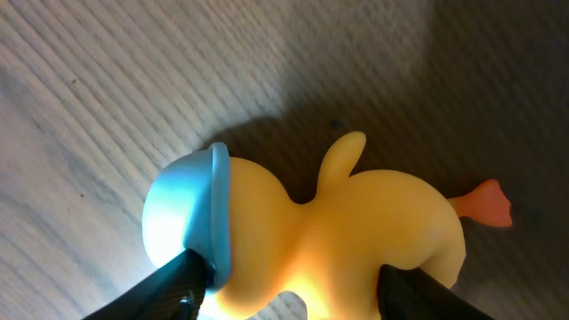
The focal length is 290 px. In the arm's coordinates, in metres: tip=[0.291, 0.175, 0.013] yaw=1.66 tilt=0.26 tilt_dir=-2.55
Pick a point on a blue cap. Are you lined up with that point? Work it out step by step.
Blue cap: pixel (187, 212)
Spot straight below the gripper: (283, 262)
Gap right in the picture ≈ -0.031 m
Gap up in the picture ≈ 0.018 m
Picture right, in the arm's axes = (cos(yaw), sin(yaw)) = (cos(1.66), sin(1.66)) = (-0.089, 0.996)
Picture up, in the arm's axes = (-sin(yaw), cos(yaw)) = (-0.996, -0.089)
Move = gap right * picture right + gap up * picture up = -0.031 * (-0.089, 0.996) + 0.018 * (-0.996, -0.089) = (-0.015, -0.032) m
Target = tip + move = (0.291, 0.175) + (-0.015, -0.032) = (0.276, 0.143) m
Distance to move = sqrt((-0.015)^2 + (-0.032)^2) = 0.035 m
Lined up (within 0.02 m)? 0.035 >= 0.02, so no
